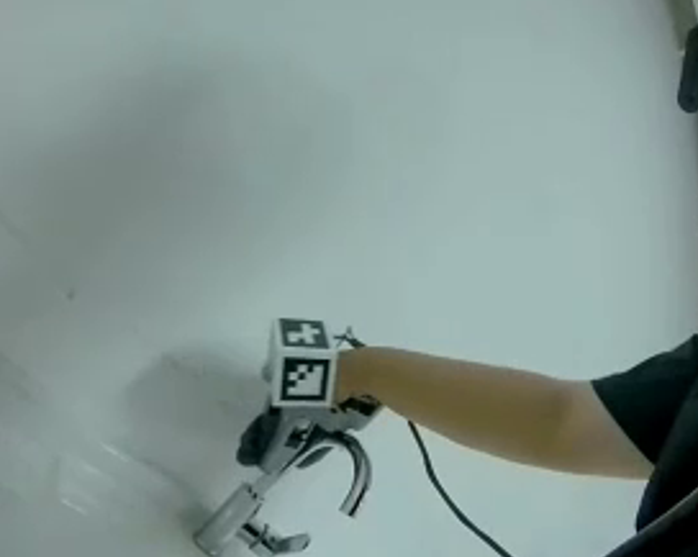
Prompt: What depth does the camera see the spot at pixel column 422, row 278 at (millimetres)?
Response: Somewhere near 643 mm.

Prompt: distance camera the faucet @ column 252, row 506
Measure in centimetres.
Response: About 47.2 cm.

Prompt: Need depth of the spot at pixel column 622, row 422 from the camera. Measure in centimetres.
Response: It's 30.1 cm away.

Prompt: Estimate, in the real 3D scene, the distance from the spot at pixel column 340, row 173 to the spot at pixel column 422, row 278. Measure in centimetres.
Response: Just about 21.2 cm.

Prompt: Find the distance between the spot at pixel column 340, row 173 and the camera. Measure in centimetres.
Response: Somewhere near 56.6 cm.

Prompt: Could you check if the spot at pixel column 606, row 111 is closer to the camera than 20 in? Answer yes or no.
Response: no

